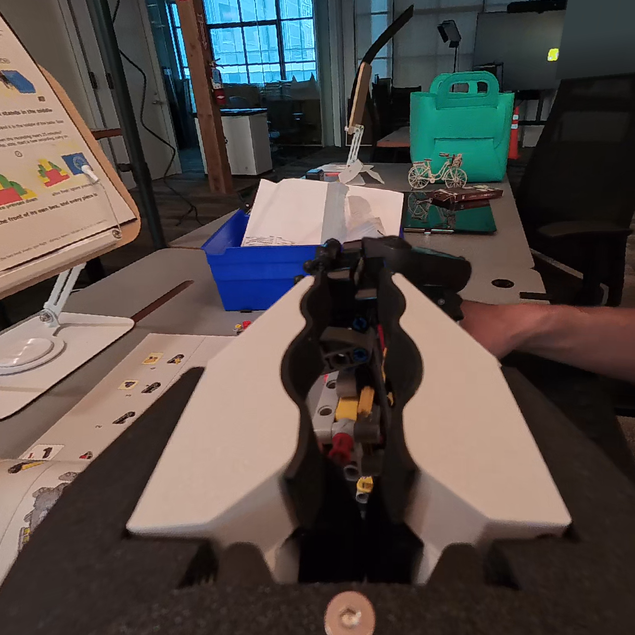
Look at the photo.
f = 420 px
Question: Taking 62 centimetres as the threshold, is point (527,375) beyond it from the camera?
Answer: No.

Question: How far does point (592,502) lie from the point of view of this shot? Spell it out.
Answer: Six centimetres.

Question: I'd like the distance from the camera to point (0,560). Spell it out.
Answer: Twenty-eight centimetres.

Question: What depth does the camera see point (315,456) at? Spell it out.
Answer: Eight centimetres.

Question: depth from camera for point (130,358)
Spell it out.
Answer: Fifty-four centimetres.

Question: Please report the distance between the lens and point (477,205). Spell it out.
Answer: One hundred ten centimetres.

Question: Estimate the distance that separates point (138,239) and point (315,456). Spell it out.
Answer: Three hundred sixty centimetres.

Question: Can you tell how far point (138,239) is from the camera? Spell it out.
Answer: Three hundred thirty-seven centimetres.

